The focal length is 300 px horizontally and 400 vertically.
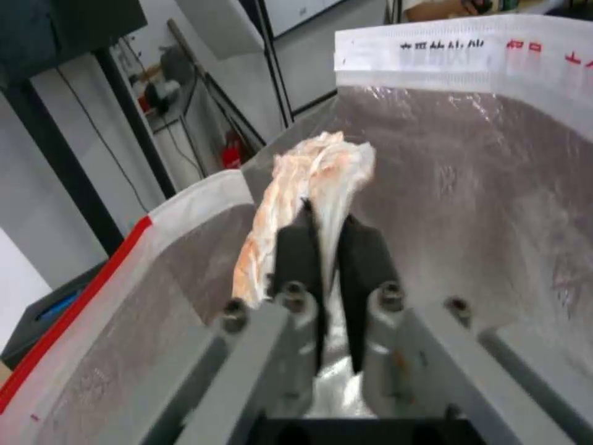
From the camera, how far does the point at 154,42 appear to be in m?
2.33

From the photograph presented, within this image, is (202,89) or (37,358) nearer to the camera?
(37,358)

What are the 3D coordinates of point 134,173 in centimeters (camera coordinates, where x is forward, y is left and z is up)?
(126.9, 69.3, 15.8)

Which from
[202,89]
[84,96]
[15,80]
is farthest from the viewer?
[202,89]

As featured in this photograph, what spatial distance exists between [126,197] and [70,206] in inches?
11.75

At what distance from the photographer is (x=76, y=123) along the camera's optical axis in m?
0.97

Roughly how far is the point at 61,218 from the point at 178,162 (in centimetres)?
101.6

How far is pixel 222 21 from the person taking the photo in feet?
4.87

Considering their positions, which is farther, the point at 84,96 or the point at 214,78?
the point at 214,78

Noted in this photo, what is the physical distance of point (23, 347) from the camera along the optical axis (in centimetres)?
58.0

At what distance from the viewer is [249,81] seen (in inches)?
111.14

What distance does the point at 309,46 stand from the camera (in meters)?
2.78

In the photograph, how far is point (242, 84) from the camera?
2824mm

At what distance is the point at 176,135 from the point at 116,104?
570mm

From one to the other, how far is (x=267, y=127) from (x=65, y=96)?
217.1 cm

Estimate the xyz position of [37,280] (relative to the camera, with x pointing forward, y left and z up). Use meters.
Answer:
(0.715, 0.622, -0.104)

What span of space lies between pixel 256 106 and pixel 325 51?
2.504ft

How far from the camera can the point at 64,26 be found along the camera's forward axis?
769 mm

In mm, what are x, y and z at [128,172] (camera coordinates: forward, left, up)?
(1221, 689, 153)

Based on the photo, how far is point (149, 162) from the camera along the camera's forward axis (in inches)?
52.22

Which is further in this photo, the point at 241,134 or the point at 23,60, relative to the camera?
the point at 241,134

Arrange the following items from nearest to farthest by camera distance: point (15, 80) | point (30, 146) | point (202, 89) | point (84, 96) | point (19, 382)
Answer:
point (19, 382) → point (15, 80) → point (30, 146) → point (84, 96) → point (202, 89)

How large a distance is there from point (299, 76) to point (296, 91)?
10.4 cm
